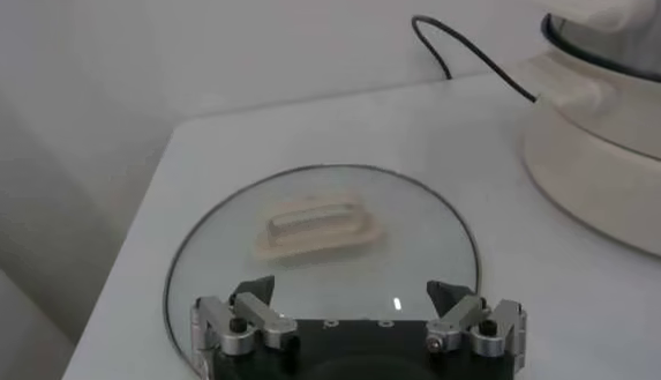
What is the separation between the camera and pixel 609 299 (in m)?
0.29

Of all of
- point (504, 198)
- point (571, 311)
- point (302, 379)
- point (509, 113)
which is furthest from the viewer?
point (509, 113)

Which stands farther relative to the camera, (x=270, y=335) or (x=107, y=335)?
(x=107, y=335)

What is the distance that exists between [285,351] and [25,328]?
2.080 ft

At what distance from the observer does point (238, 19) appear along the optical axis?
53.8 cm

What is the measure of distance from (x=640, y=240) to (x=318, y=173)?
1.006ft

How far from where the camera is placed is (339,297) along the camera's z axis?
30.9cm

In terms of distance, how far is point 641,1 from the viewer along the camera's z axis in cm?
24.0

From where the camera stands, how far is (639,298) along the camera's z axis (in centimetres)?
28.4

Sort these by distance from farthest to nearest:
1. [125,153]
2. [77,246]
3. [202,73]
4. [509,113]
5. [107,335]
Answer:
[77,246] > [125,153] > [202,73] > [509,113] > [107,335]

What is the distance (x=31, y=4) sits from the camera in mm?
495

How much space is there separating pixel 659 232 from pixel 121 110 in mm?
674

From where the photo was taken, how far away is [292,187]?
16.83 inches

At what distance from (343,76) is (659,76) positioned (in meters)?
0.42

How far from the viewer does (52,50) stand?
529 mm

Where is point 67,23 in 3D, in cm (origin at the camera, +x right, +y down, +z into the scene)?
(-35.6, -22.4, 51.3)

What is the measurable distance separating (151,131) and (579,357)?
2.047ft

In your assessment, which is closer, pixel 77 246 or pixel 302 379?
pixel 302 379

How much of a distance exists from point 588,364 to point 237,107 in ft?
1.80

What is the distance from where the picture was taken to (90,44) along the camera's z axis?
1.744ft

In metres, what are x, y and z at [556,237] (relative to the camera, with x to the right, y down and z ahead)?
(0.204, 0.043, 0.339)

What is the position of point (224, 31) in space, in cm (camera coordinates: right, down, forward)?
(-15.2, -22.6, 54.5)

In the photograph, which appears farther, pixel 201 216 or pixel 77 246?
pixel 77 246
